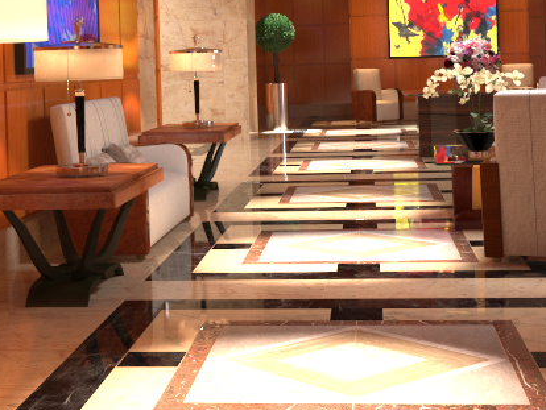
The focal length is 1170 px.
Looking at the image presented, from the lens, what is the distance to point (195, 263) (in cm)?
687

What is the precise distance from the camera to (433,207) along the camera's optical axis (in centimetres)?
908

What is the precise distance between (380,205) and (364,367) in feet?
16.0

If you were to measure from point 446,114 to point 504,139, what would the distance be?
7.01 m

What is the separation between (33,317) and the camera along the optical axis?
5.51m

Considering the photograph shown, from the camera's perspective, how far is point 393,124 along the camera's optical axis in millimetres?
20190

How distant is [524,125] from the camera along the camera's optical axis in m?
6.33

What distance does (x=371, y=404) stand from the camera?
13.3 ft

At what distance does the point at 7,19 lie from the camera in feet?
9.99

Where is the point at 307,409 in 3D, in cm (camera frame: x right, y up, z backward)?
(11, -68, -400)

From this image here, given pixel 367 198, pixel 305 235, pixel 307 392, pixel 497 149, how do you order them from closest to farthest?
pixel 307 392
pixel 497 149
pixel 305 235
pixel 367 198

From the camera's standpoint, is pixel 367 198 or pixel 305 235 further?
pixel 367 198

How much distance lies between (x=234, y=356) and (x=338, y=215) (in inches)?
163

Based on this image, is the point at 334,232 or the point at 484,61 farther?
the point at 484,61

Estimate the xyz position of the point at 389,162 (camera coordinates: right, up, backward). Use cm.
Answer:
(128, 47, -1297)

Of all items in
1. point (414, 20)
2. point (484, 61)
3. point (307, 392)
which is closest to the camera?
point (307, 392)

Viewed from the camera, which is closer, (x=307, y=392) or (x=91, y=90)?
(x=307, y=392)

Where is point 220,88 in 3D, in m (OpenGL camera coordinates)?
(-0.77, 1.71, -17.16)

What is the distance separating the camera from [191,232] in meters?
8.09

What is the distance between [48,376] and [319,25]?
782 inches

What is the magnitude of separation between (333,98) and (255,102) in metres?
5.99

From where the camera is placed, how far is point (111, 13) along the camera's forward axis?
9352mm

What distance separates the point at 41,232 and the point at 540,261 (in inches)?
121
